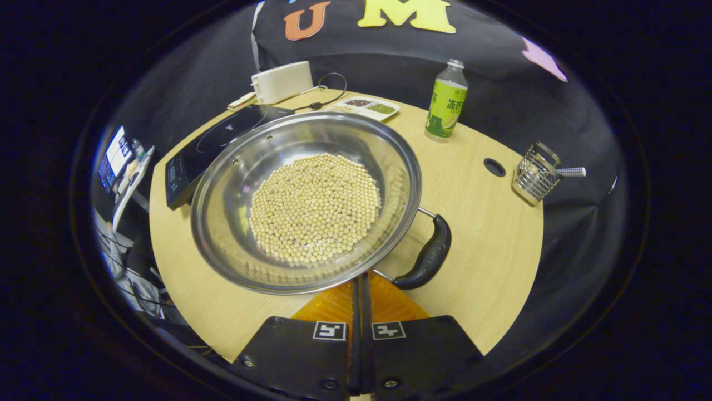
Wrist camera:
Query: What's the camera's distance to the surface at x=425, y=105?
Result: 0.491 m
Query: Any idea how far the surface at x=240, y=206 is from the surface at x=507, y=244?
Result: 0.390 m
Query: Give me the depth of the surface at x=461, y=133.
Result: 0.366 m
Query: Can you tell how far the surface at x=462, y=156 is from the camera?
Result: 0.310 m
Query: Looking at this photo, is the surface at x=236, y=136 farther from the camera than the surface at x=370, y=74? Reply YES or NO.
Result: NO
Query: Guess how far the surface at x=240, y=206 is from the lens.
Result: 0.202 m
Query: Estimate how far the surface at x=425, y=105 lies from the surface at x=461, y=133 in the physical scene.
Result: 0.224 m
